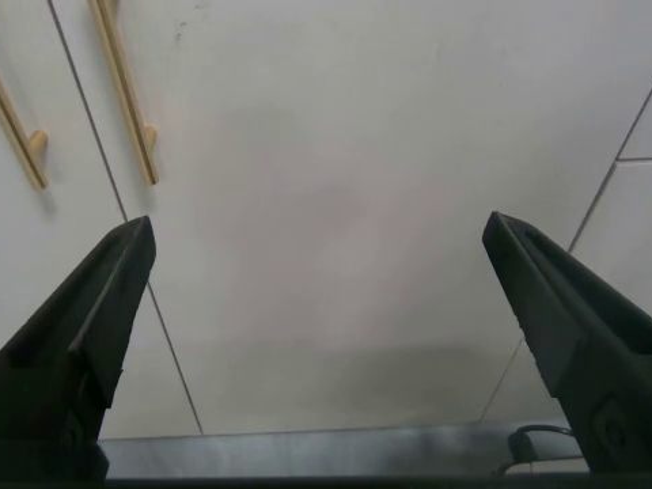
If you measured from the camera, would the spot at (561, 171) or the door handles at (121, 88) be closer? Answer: door handles at (121, 88)
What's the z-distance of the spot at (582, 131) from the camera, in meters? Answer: 0.320
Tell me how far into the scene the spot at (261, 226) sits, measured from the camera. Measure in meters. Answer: 0.343
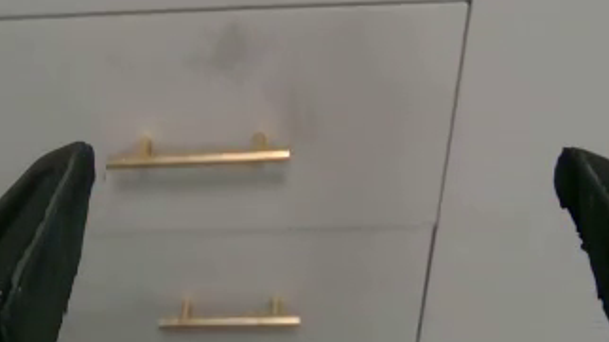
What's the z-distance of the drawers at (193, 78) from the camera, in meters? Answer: 0.470
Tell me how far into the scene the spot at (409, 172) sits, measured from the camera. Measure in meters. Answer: 0.548
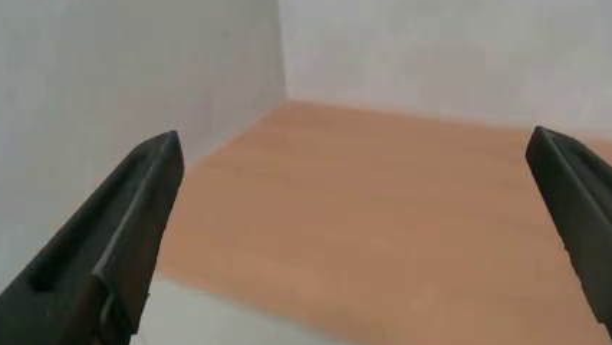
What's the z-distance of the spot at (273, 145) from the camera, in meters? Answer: 0.847
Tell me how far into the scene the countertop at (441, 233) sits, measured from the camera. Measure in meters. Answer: 0.594
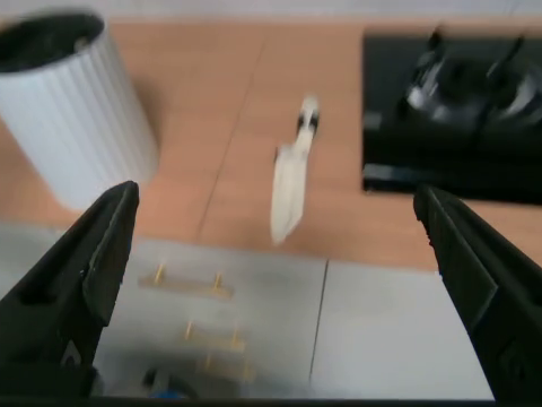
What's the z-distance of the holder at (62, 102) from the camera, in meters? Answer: 0.358
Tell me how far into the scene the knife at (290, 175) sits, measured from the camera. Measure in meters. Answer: 0.446
